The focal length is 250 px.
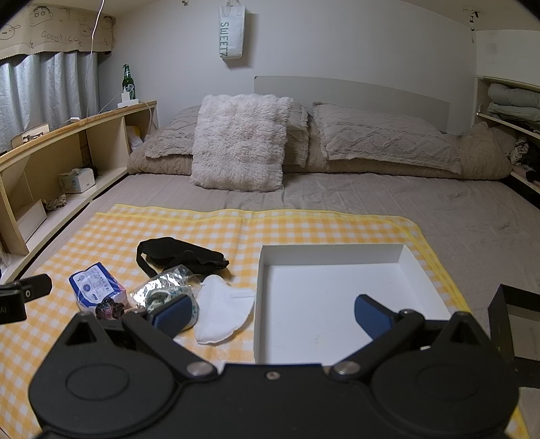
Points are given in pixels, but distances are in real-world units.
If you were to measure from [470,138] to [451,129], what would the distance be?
0.188 meters

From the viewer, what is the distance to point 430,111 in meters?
1.154

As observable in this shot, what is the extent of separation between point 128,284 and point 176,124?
0.802m

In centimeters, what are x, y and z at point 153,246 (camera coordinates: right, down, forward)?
(-29.1, 2.8, 55.3)

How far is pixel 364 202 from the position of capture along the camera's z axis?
0.792m

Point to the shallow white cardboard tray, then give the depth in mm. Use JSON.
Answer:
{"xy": [332, 252], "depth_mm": 516}

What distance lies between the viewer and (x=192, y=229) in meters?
0.668

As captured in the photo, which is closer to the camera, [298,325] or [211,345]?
[211,345]

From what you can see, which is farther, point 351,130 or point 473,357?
point 351,130

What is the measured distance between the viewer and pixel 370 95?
3.763 ft

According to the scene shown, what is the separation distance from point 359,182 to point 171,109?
3.539 feet

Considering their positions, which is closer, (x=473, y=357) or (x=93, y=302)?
(x=473, y=357)

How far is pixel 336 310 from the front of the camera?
0.423 metres

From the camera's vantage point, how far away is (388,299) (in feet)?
1.440

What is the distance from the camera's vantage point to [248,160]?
83.2 cm

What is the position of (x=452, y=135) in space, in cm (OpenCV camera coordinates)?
(103.3, -57.8, 111.6)

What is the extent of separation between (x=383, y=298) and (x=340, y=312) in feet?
0.326

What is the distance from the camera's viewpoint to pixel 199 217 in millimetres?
715
